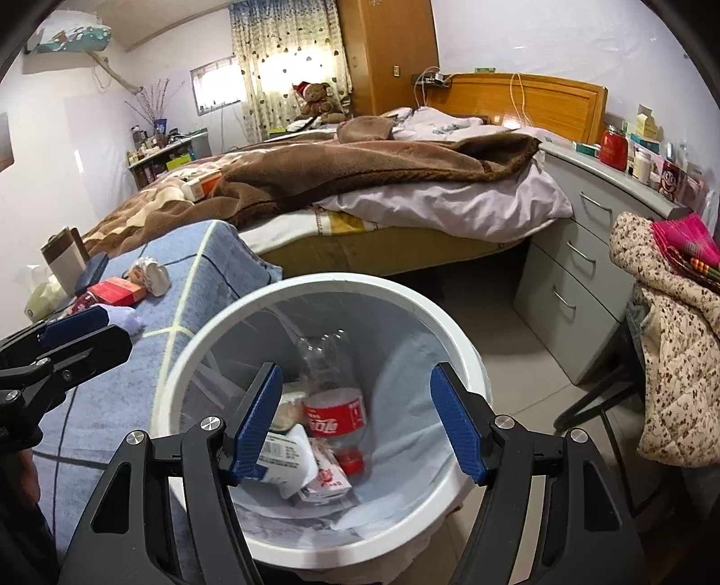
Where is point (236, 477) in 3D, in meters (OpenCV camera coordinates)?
(-0.032, 0.049, 0.060)

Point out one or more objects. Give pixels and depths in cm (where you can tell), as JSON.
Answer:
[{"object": "white cup", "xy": [288, 459], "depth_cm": 20.5}, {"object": "clear plastic bottle", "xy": [335, 414]}]

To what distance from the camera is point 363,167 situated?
0.593 metres

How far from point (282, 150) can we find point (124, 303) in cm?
57.3

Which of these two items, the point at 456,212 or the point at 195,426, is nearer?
the point at 195,426

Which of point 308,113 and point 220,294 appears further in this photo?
point 308,113

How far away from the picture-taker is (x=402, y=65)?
4.703 ft

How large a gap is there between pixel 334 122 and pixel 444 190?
2.064m

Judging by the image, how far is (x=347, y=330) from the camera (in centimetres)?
28.0

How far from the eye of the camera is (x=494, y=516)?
0.134 feet

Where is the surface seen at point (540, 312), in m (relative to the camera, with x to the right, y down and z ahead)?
(0.579, 0.040, 0.715)

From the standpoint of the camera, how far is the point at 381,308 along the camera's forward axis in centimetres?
25.2

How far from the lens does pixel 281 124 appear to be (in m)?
2.201

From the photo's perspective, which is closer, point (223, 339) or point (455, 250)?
point (223, 339)

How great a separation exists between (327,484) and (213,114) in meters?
2.959

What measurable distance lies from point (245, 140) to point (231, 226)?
2.363 meters

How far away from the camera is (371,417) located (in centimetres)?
27.4

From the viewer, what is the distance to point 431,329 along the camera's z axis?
215 millimetres
